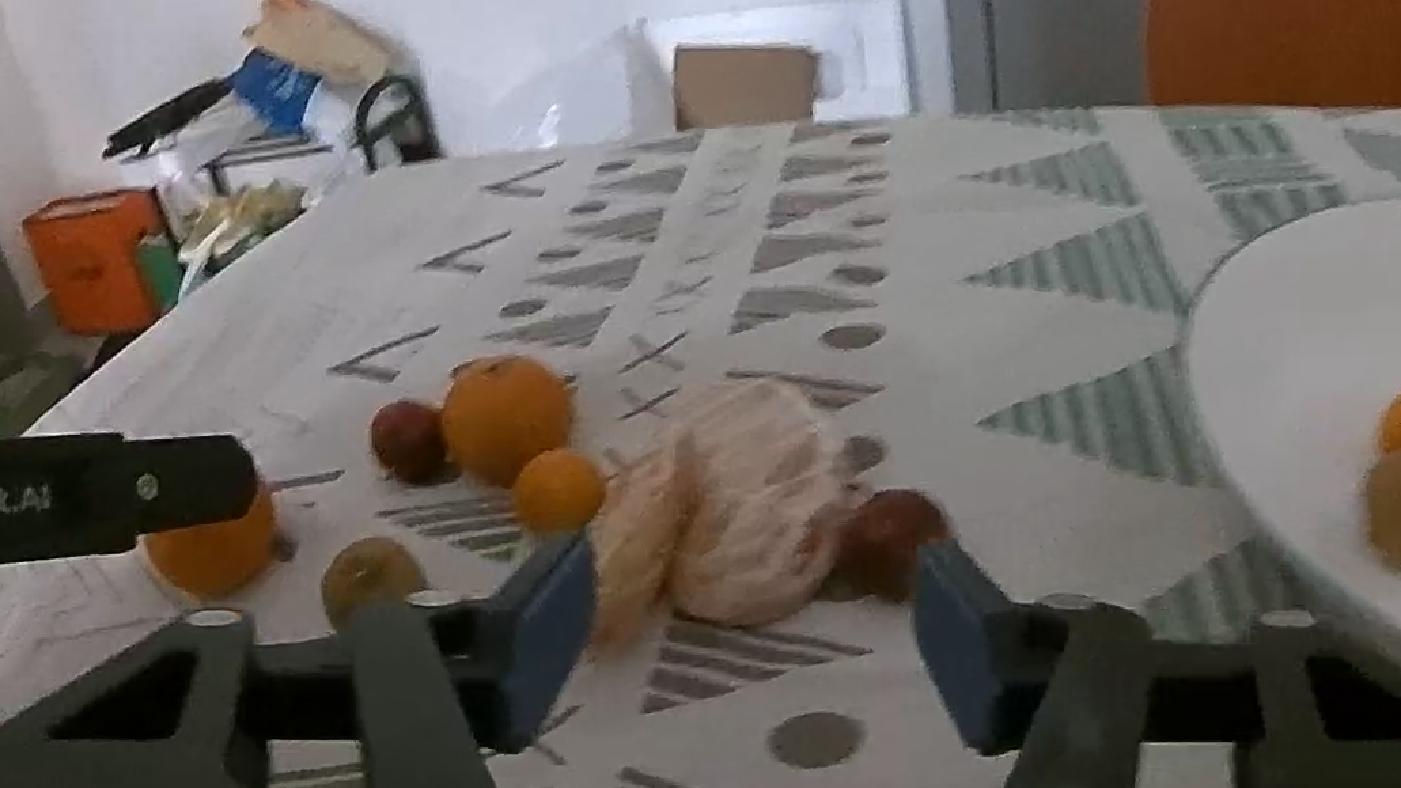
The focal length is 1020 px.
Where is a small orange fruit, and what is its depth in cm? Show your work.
Position in the image: (506, 410)
Edges: (449, 454), (555, 373)
Size in pixels = sqrt((555 - 449)^2 + (454 - 373)^2) = 133 px
Actual size ≈ 3.9 cm
Depth = focal length * actual size / size in pixels = 1020 * 3.9 / 133 = 29.9 cm
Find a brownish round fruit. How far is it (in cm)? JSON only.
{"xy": [408, 430], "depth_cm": 29.1}
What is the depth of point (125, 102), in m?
2.079
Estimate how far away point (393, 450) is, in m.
0.290
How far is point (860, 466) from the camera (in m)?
0.271
